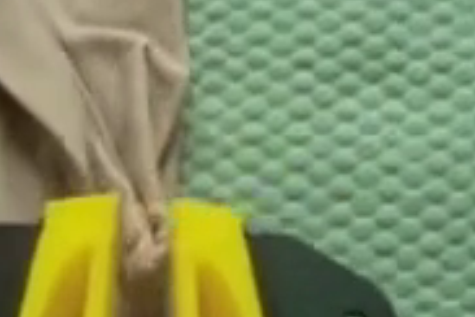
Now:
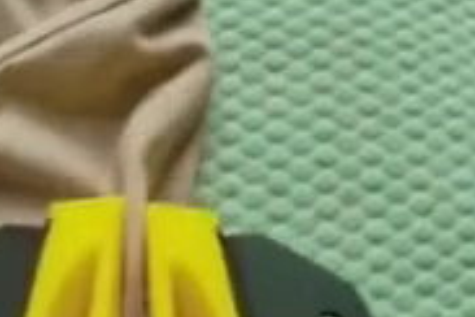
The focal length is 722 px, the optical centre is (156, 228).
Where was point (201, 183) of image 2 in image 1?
out of view
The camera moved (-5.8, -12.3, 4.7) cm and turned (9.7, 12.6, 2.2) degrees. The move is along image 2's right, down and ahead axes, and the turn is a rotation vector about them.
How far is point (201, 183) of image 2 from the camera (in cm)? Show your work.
In image 1: out of view, so can't triangulate
Depth by eye ~ 18.1 cm
